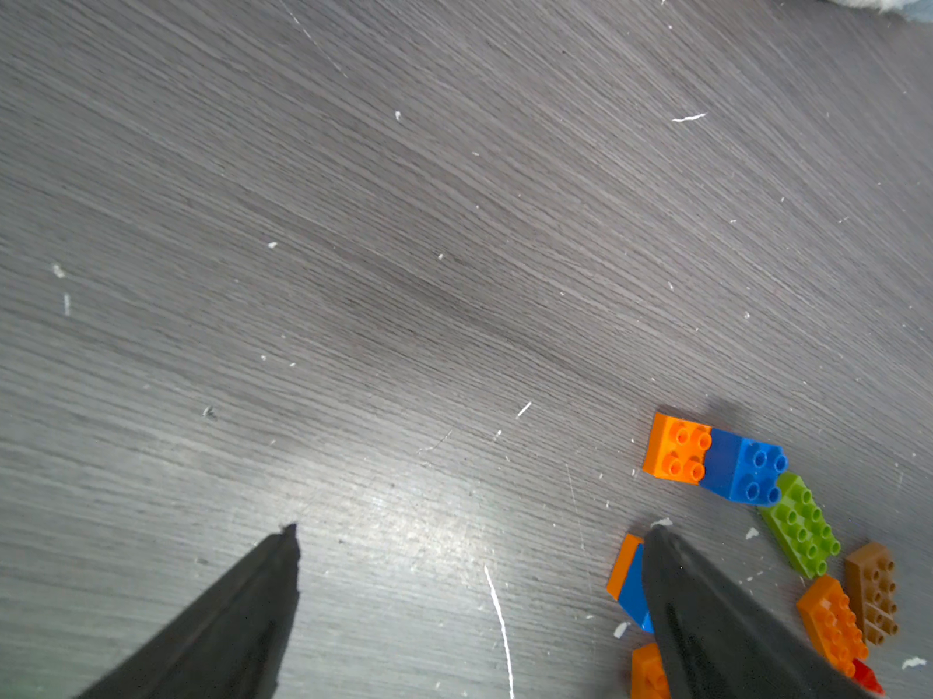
Q1. What distance is the small blue brick at pixel (743, 464) from the robot's fingertips? No need to be exact. Reply in plain English.
A1. 18 cm.

Q2. Estimate depth: the green brick at pixel (794, 518). No need to be exact. Reply in plain English.
A2. It's 24 cm away.

Q3. How far is the orange brick at pixel (677, 440) from my fingertips? No need to be exact. Reply in plain English.
A3. About 16 cm.

Q4. What direction, left or right, puts the gripper in line with the green brick at pixel (794, 518)? Reply in plain English.
A4. Confirmed: right.

